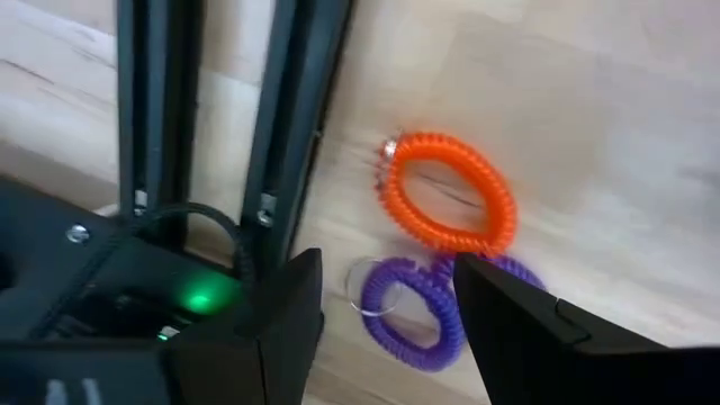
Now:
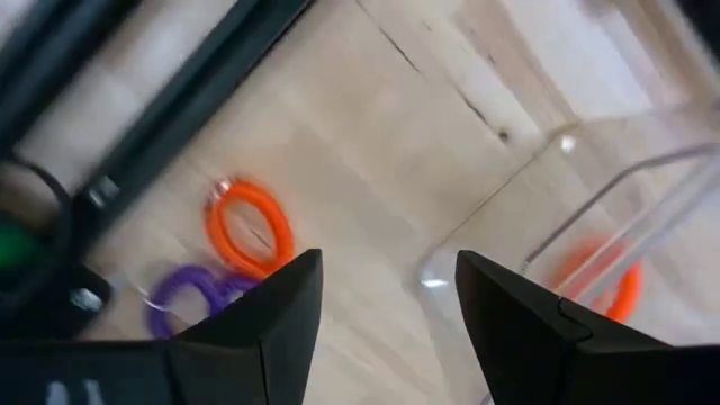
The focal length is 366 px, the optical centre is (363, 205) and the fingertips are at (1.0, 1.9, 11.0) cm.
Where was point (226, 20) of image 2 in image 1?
out of view
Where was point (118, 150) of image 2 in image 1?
[257, 155]
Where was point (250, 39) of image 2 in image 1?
out of view
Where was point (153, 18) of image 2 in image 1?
out of view
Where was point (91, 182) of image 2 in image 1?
[251, 201]
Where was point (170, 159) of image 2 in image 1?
[314, 142]
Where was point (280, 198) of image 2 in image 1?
[467, 137]
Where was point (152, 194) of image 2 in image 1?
[313, 190]
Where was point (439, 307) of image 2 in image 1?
out of view
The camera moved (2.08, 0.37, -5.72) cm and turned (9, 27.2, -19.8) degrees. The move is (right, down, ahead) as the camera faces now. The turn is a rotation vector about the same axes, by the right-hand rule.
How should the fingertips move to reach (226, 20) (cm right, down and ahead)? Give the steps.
Same point in image 1: out of view, so can't triangulate
Estimated depth: about 15.9 cm
Right of the camera = (x - centre x) * depth / focal length = (226 - 363) * 15.9 / 366 = -6.0 cm
Down from the camera = (y - centre y) * depth / focal length = (20 - 205) * 15.9 / 366 = -8.0 cm
Offset = (right, down, depth) - fingertips = (-6.0, -8.0, 15.9) - (1.0, 1.9, 11.0) = (-7.0, -9.9, 4.9) cm
Is that point where the fingertips would close? no
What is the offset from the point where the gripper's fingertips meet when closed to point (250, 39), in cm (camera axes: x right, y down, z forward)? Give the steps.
Same point in image 1: out of view, so can't triangulate
Estimated depth: about 16.3 cm
Right of the camera = (x - centre x) * depth / focal length = (250 - 363) * 16.3 / 366 = -5.0 cm
Down from the camera = (y - centre y) * depth / focal length = (39 - 205) * 16.3 / 366 = -7.4 cm
Offset = (right, down, depth) - fingertips = (-5.0, -7.4, 16.3) - (1.0, 1.9, 11.0) = (-6.0, -9.3, 5.3) cm
Is that point where the fingertips would close? no
